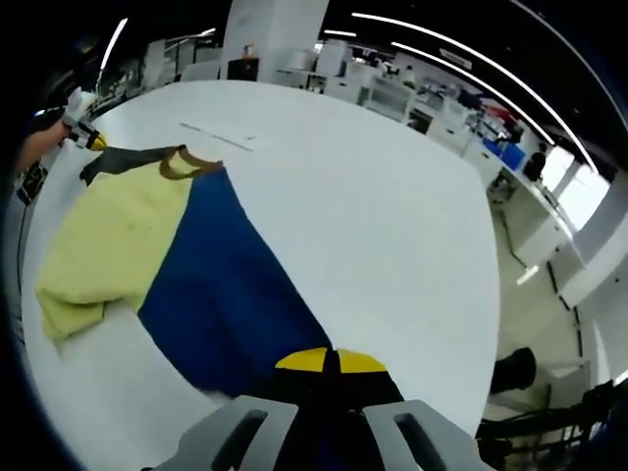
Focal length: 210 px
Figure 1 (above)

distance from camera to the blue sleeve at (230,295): 14.3 cm
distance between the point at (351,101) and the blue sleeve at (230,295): 222.2 cm
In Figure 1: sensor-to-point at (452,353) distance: 15.6 cm
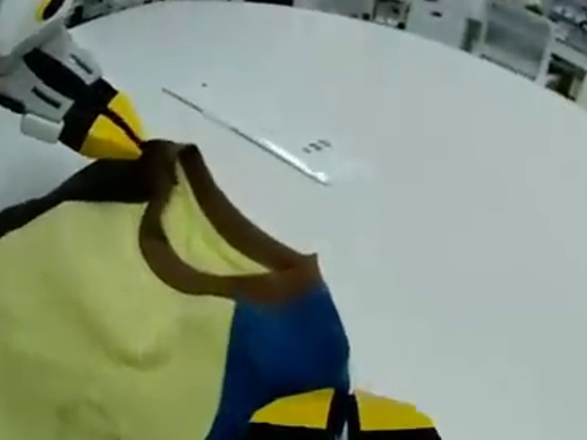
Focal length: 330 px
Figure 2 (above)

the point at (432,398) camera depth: 12.7 cm
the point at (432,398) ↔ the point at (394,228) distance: 11.0 cm
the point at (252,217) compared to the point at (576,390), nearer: the point at (576,390)
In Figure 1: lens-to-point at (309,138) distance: 35.8 cm
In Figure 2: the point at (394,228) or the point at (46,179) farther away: the point at (46,179)
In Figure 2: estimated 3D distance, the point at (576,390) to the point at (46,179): 43.0 cm
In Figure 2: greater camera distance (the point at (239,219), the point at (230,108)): the point at (230,108)
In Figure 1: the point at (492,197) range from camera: 223.4 cm
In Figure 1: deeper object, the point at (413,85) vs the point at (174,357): the point at (413,85)
